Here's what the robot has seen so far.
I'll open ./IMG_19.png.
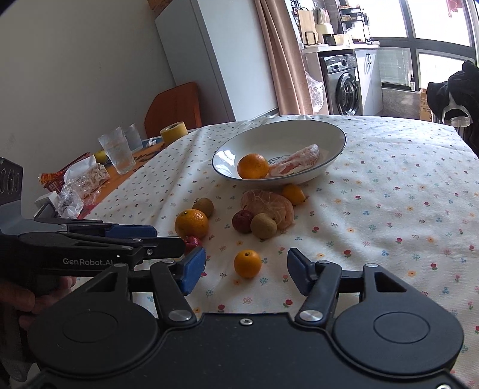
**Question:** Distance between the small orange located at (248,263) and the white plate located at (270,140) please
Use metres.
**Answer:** 0.270 meters

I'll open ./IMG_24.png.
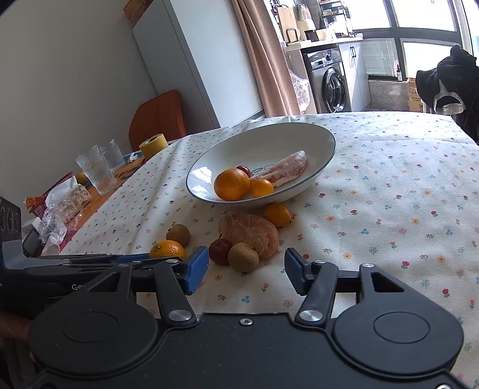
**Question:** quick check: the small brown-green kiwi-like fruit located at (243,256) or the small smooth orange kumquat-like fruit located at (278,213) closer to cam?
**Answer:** The small brown-green kiwi-like fruit

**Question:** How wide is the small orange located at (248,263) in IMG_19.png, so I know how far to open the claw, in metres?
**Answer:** 0.025 meters

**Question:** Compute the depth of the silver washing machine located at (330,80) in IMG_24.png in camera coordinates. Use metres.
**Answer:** 1.564 meters

